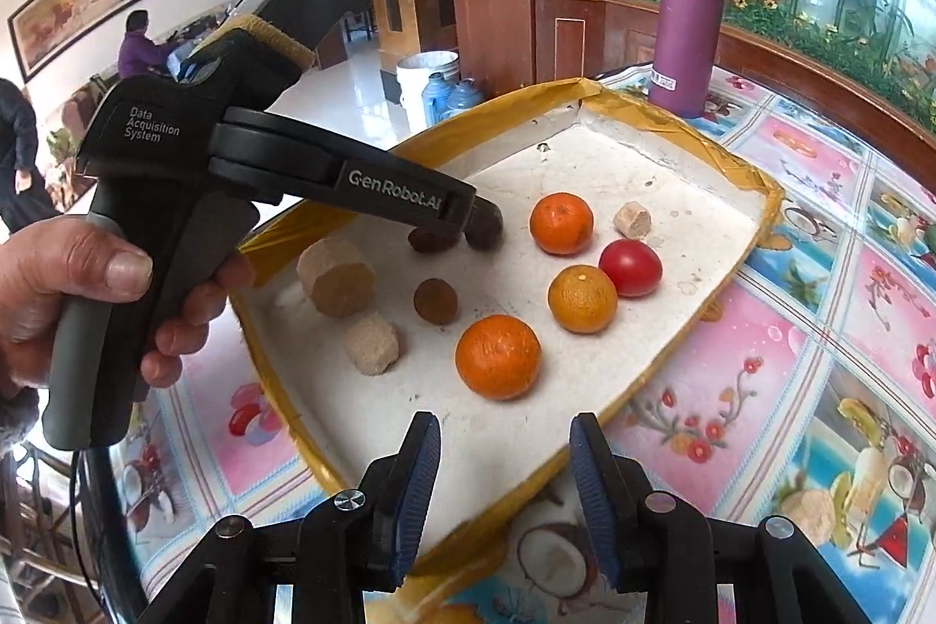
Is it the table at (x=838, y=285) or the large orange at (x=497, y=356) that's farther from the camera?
the table
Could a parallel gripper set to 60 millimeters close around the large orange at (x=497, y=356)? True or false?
true
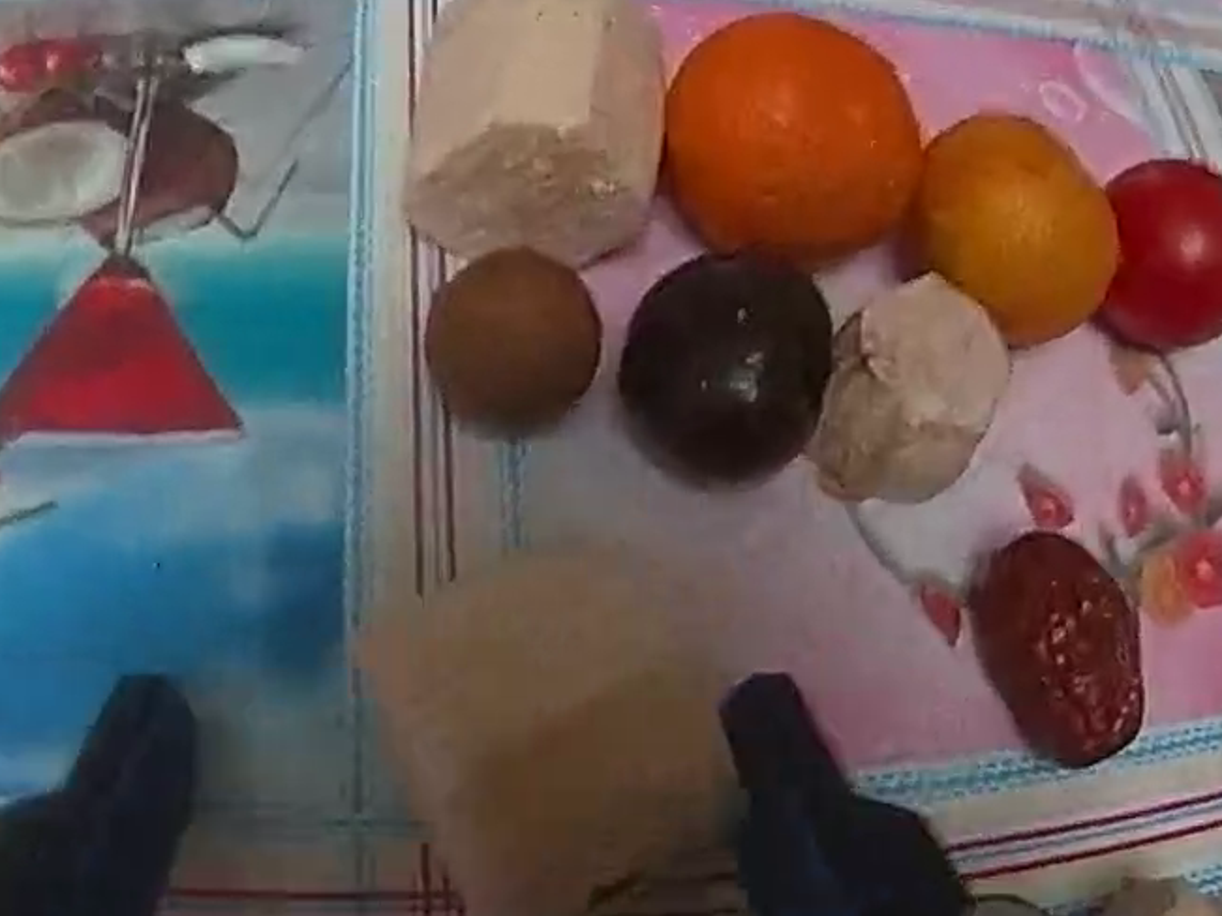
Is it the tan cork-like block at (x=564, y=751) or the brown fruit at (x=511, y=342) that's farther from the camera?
the brown fruit
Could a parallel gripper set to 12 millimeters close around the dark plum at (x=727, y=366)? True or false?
false
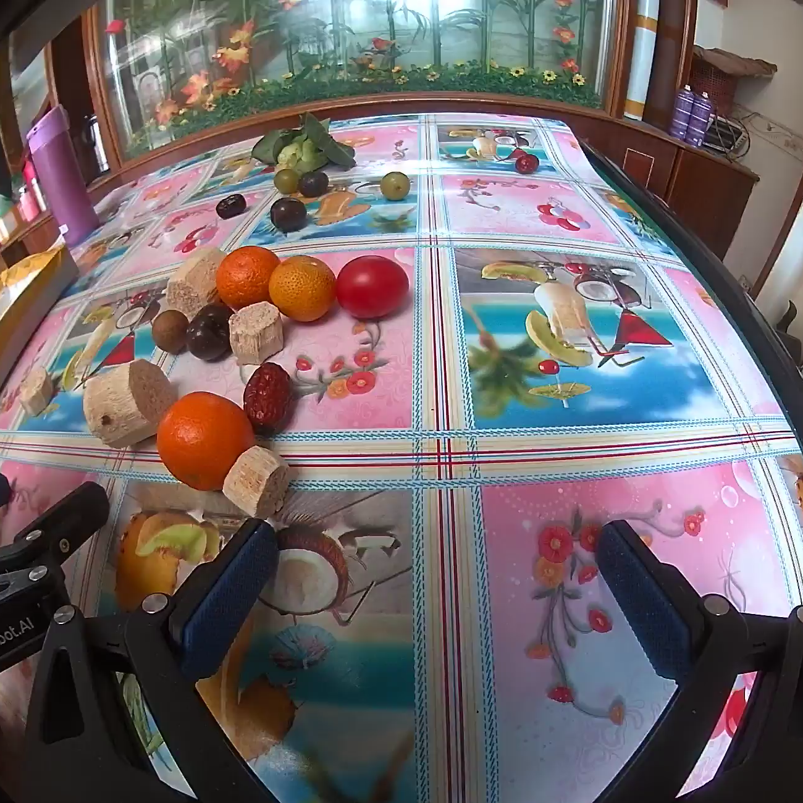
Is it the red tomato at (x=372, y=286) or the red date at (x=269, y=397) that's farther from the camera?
the red tomato
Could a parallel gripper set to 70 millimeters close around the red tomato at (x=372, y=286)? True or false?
true
